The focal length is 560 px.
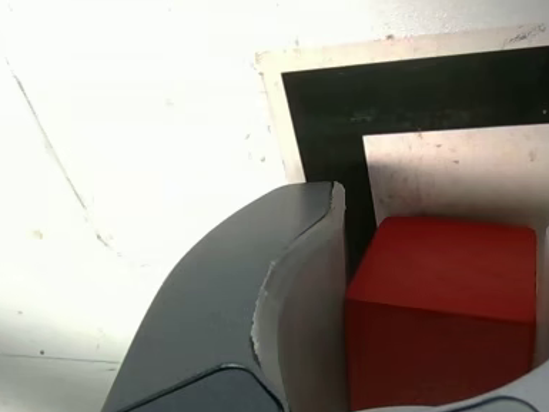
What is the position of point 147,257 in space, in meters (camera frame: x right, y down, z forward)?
(-0.042, 0.018, 0.193)

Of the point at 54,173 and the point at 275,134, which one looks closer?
the point at 275,134

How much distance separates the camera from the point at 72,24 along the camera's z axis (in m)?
0.15

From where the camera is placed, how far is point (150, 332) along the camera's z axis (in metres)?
0.09

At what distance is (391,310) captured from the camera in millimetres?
114

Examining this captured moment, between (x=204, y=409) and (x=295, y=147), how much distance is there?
93 mm

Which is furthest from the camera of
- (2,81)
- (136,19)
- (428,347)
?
(2,81)

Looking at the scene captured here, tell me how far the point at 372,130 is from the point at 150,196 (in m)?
0.07

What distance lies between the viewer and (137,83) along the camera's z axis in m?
0.16

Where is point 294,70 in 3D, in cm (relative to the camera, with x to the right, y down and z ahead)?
(0.5, -3.3, 14.0)

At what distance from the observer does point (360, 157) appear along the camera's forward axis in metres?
0.15

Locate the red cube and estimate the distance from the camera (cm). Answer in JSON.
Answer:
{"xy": [441, 308], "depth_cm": 11.1}

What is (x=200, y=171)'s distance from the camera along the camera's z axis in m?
0.17

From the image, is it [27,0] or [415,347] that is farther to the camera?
[27,0]

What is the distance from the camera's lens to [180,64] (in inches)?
5.89

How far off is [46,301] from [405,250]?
153 mm

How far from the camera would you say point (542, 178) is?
0.436ft

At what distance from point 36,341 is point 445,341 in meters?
0.19
